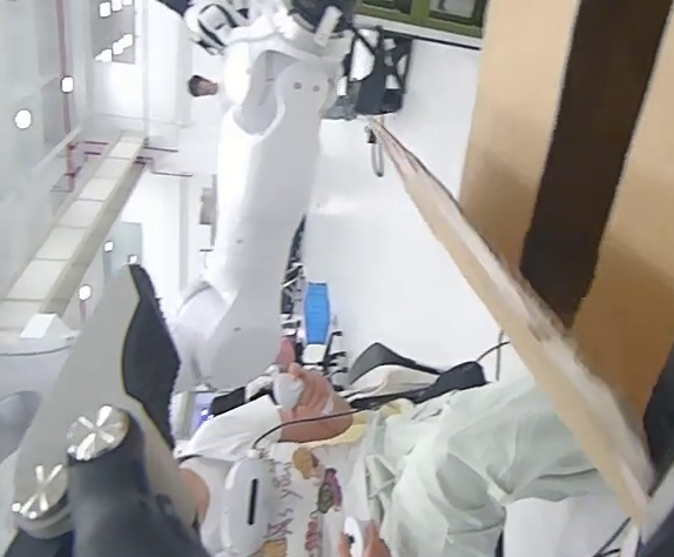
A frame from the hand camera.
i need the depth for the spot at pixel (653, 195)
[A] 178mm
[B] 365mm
A
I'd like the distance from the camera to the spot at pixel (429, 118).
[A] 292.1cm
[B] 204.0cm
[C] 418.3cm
A
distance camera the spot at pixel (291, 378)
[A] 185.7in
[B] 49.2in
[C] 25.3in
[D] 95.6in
B
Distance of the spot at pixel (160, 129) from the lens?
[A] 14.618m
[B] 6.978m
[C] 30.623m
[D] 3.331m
B
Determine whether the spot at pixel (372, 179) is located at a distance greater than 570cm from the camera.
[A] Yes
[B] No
B
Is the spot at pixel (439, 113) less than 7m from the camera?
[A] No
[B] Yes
B
